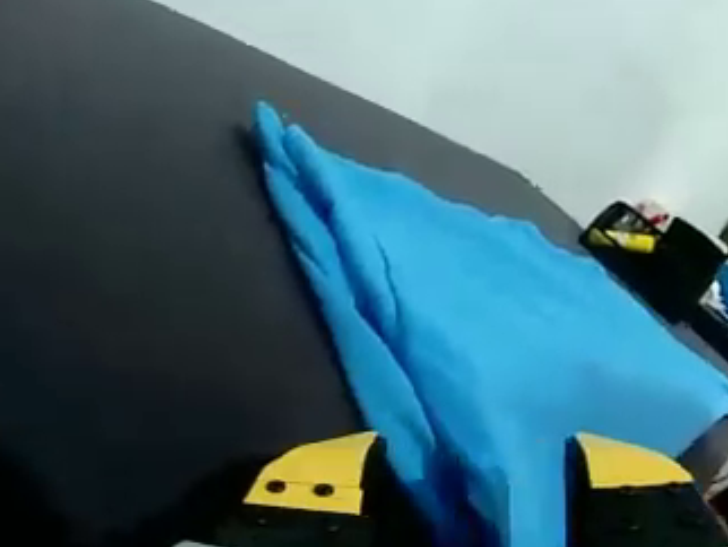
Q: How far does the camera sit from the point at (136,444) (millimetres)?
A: 115
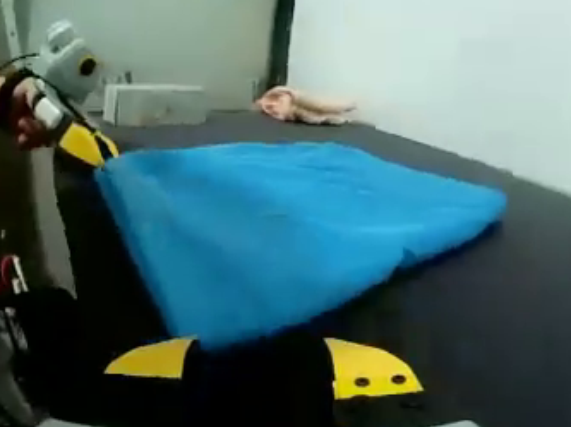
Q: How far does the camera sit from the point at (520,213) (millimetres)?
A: 360
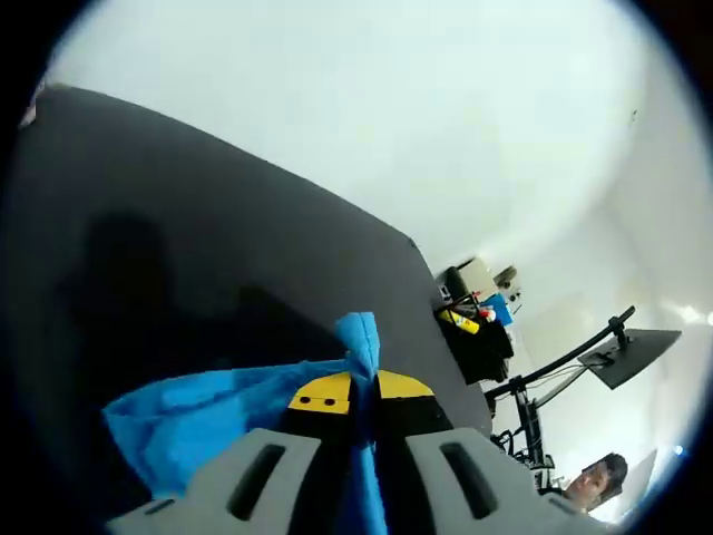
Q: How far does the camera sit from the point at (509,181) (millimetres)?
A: 667
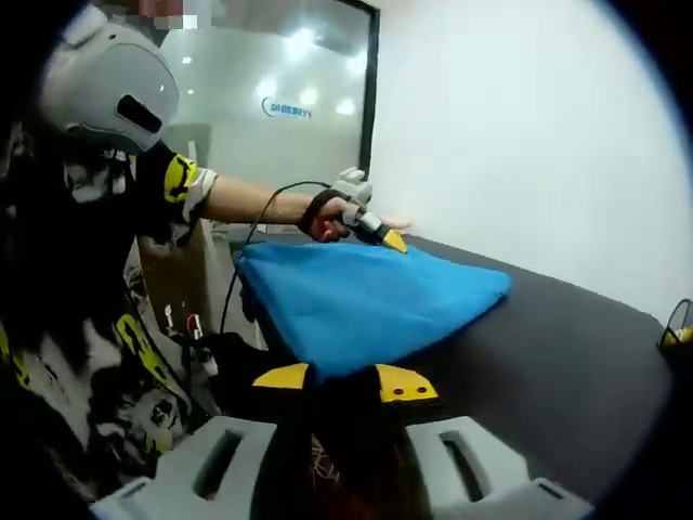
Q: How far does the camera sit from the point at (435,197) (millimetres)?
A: 815
